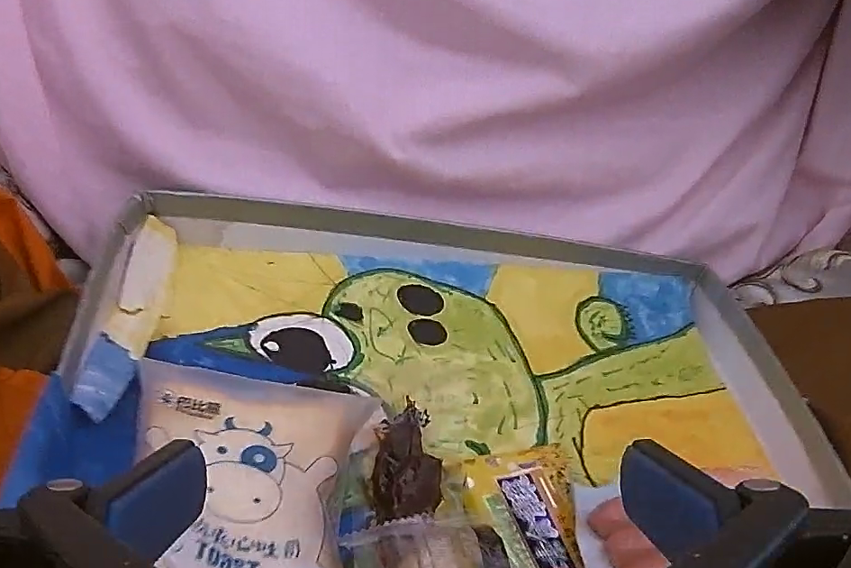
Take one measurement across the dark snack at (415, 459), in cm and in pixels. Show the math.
Real size: about 2.6 cm
Endpoints: (375, 459), (439, 459)
Size in pixels = 439 - 375 = 64 px
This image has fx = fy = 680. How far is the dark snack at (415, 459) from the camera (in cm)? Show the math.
Depth = focal length * real size / size in pixels = 680 * 2.6 / 64 = 27.6 cm
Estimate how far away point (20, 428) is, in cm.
23.2
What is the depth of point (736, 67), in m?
0.415
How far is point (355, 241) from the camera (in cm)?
37.5
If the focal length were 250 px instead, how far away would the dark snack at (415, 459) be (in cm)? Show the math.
Depth = focal length * real size / size in pixels = 250 * 2.6 / 64 = 10.2 cm
